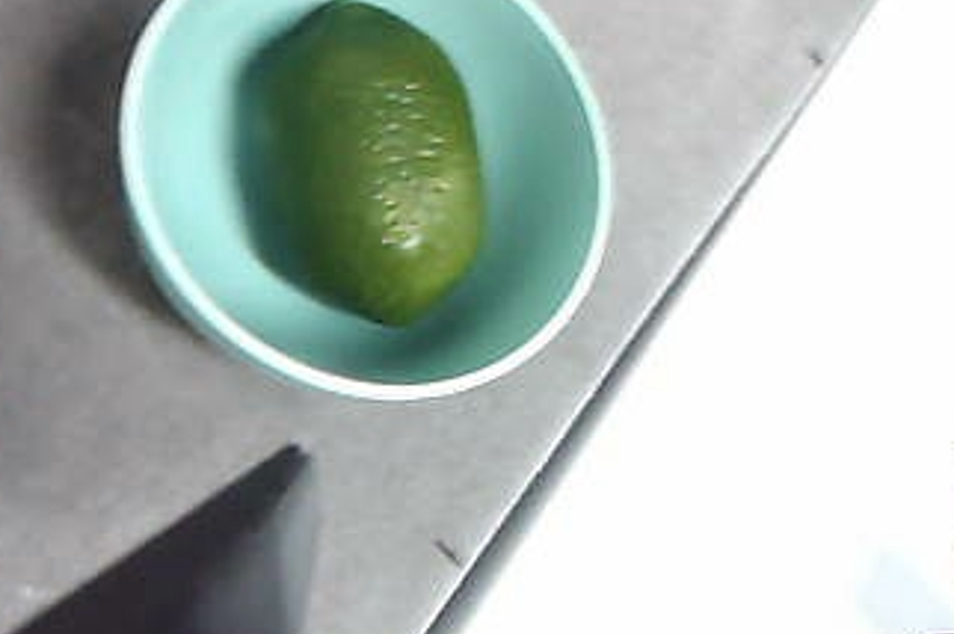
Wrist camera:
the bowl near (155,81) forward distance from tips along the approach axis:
7.8 inches
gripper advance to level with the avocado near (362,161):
7.9 inches
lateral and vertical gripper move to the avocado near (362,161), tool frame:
Left 2.7 inches; down 1.7 inches
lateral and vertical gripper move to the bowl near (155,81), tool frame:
Left 4.5 inches; down 0.9 inches
